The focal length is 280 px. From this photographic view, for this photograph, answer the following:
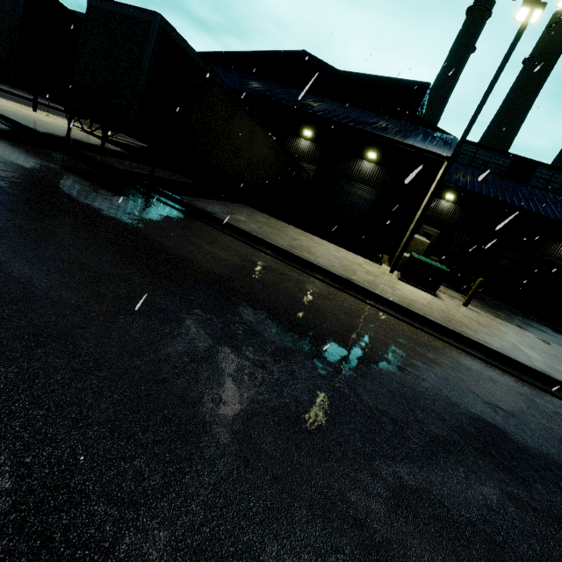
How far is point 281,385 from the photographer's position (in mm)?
3238

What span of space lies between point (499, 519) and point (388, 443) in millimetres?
1090

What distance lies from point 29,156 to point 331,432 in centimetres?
1115

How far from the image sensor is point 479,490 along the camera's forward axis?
113 inches

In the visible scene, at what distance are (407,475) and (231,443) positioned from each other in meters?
1.75

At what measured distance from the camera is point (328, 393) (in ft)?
11.2

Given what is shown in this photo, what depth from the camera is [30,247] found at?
3941mm

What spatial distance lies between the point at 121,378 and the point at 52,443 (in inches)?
27.4

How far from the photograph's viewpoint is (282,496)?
2102 mm

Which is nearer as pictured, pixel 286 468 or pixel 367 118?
pixel 286 468

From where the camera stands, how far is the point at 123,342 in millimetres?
2932

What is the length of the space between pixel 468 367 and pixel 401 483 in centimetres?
434

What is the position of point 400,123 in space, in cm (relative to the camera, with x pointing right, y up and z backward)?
(757, 996, -1775)

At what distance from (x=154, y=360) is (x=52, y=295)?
1.50 metres

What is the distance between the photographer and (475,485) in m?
2.93

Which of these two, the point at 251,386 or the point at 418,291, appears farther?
the point at 418,291

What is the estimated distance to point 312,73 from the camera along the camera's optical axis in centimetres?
2003

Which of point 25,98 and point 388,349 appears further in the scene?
point 25,98

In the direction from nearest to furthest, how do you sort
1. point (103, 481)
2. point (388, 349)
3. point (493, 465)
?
point (103, 481) → point (493, 465) → point (388, 349)

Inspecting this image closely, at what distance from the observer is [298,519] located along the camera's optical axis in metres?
2.00

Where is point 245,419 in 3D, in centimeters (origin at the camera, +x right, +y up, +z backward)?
(-33, -129, -262)

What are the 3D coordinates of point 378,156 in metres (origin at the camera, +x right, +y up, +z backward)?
(6.76, 8.57, -19.39)

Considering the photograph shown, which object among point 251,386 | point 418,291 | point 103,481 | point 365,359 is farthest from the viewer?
point 418,291
